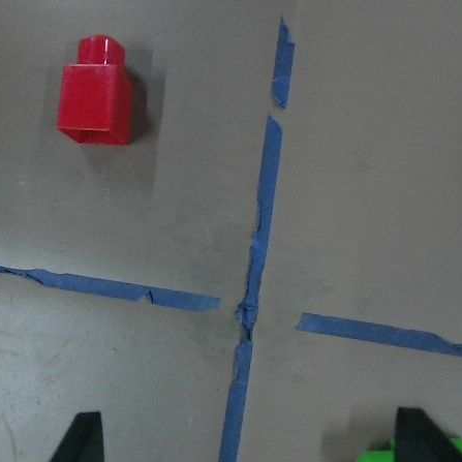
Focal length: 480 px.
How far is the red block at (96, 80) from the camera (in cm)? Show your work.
True size ≈ 6.0 cm
Endpoints: (92, 142), (100, 35)
Size in the image = sqrt((100 - 92)^2 + (142 - 35)^2) = 107 px
Distance = focal length * true size / size in the image = 480 * 6.0 / 107 = 26.9 cm
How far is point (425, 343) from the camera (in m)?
0.259
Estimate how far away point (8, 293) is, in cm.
29.4
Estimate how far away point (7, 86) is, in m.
0.304
